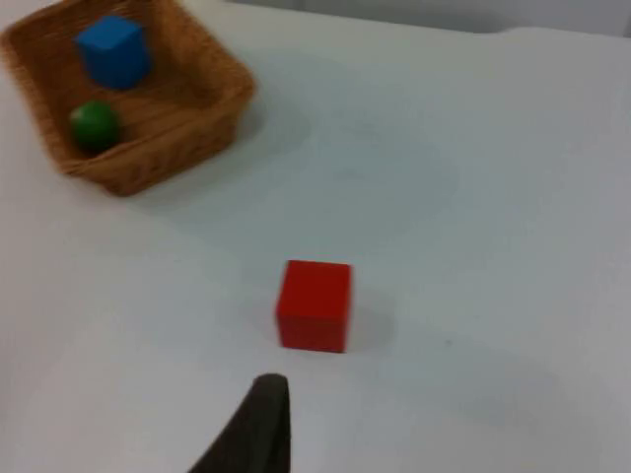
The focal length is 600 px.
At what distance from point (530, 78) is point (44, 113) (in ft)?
1.609

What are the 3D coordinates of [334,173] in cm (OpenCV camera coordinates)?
(1.9, -7.6, 57.1)

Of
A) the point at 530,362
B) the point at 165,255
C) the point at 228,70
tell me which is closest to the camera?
the point at 530,362

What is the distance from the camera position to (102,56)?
0.613m

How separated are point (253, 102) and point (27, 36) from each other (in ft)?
0.871

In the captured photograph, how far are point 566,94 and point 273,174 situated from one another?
0.316 meters

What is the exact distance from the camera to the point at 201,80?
634 mm

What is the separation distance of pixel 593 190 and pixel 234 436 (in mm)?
520

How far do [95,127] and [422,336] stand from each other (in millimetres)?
357

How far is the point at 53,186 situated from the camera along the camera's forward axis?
583 millimetres

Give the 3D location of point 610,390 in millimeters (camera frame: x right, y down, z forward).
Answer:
(203, 94, 415)

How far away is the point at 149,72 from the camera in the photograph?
67.2cm

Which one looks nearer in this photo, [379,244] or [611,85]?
[379,244]

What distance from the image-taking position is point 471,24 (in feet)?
2.451

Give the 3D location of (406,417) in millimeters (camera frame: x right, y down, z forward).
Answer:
(63, 112, 411)

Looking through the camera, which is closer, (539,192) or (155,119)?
(539,192)

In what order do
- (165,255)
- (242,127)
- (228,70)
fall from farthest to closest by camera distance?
(242,127) → (228,70) → (165,255)

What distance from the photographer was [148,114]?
2.053ft

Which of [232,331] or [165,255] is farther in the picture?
[165,255]

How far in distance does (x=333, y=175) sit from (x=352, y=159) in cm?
2.9

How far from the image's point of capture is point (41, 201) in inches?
22.46

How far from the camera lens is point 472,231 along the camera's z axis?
51.5cm

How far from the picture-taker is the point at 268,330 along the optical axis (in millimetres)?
462
